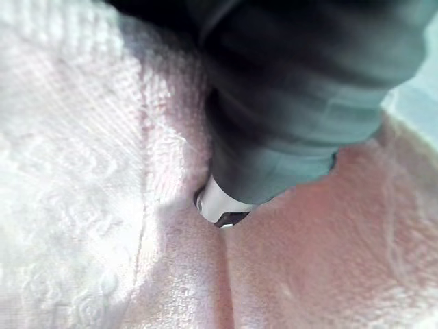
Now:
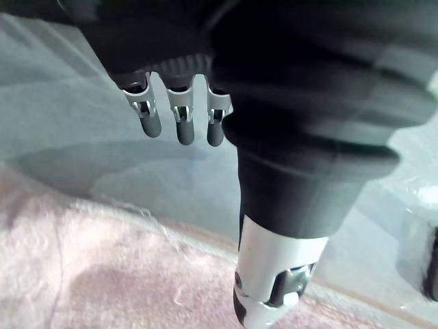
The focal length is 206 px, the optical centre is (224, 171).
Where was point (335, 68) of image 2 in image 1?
on the gripper
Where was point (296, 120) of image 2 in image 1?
on the gripper
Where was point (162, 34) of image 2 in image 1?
on the gripper
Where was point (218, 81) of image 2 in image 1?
on the gripper
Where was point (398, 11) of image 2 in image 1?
on the gripper
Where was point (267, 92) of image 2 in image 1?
on the gripper
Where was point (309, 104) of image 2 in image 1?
on the gripper
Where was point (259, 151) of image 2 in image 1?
on the gripper
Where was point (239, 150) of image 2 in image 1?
on the gripper
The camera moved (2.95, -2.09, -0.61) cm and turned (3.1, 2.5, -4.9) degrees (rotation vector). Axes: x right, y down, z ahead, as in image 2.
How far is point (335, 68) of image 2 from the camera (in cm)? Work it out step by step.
Match in image 1: it moves with the camera, so can't triangulate
Estimated depth ≈ 4.0 cm
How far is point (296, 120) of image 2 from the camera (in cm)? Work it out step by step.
Match in image 1: it moves with the camera, so can't triangulate
Estimated depth ≈ 4.9 cm
